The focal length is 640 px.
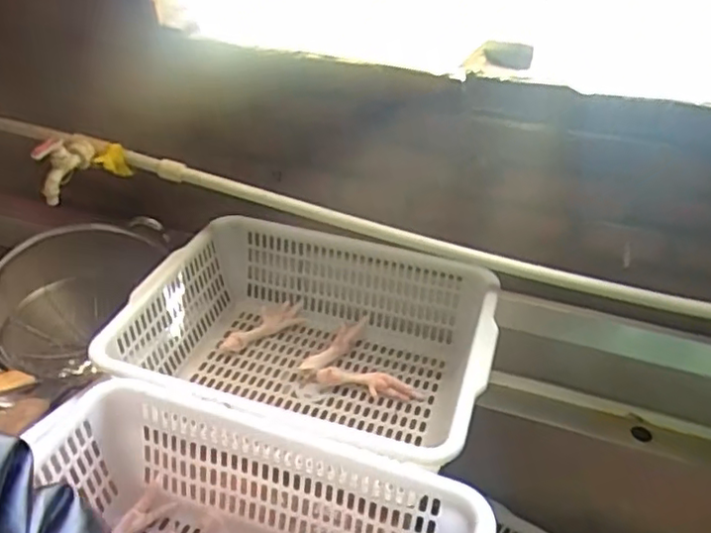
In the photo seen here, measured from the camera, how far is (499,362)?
1060 mm

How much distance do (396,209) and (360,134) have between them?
0.168 metres

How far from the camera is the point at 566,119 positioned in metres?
0.864

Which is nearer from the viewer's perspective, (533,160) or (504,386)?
(533,160)

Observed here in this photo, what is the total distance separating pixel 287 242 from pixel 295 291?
3.61 inches

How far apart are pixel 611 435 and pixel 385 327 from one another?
1.303 feet

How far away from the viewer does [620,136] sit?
2.798 ft

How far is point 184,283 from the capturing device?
1.027 metres

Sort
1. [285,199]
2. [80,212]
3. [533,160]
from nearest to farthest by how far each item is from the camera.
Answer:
[533,160] → [285,199] → [80,212]

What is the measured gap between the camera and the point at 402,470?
27.60 inches

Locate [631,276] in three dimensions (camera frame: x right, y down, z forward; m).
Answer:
(0.390, 0.015, 0.905)

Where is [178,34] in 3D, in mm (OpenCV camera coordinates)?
(-292, -384, 1057)

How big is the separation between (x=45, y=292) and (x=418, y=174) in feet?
2.242

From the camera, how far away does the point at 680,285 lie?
90.2 cm

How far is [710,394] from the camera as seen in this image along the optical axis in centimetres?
98.1

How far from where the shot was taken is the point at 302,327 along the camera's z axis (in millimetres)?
1105

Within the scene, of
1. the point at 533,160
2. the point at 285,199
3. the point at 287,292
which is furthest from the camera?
the point at 287,292

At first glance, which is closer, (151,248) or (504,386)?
(504,386)

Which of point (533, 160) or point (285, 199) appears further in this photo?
point (285, 199)

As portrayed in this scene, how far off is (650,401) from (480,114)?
1.754ft

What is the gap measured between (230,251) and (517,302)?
512 mm

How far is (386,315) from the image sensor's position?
1.089m

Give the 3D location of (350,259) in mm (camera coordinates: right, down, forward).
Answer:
(-9, -13, 1084)
